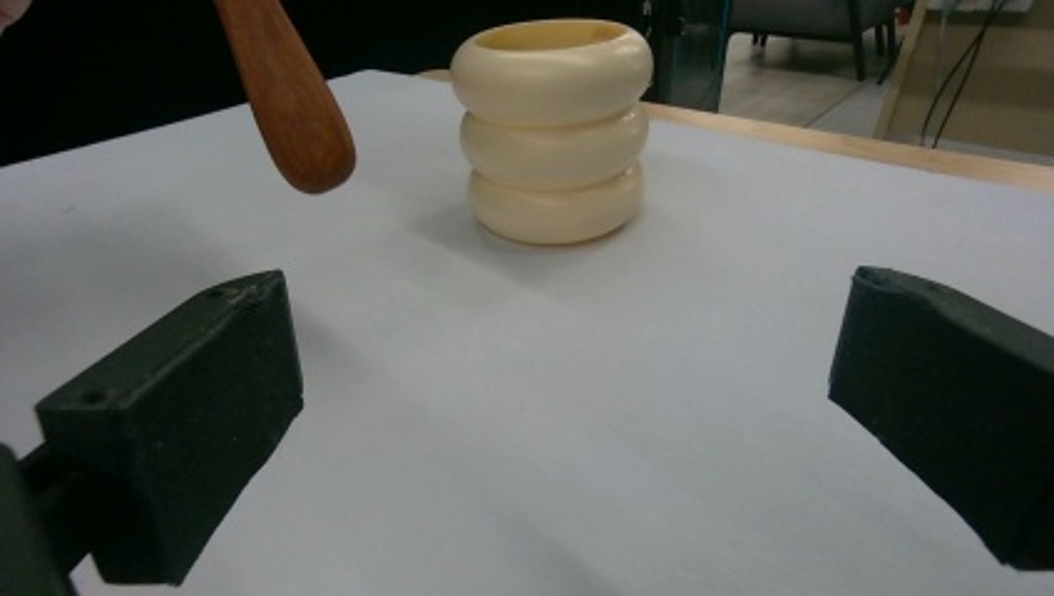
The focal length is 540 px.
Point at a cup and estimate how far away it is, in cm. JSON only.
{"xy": [550, 78], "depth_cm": 24.1}
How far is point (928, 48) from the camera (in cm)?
120.9
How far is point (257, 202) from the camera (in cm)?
37.0
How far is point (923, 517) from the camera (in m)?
0.156
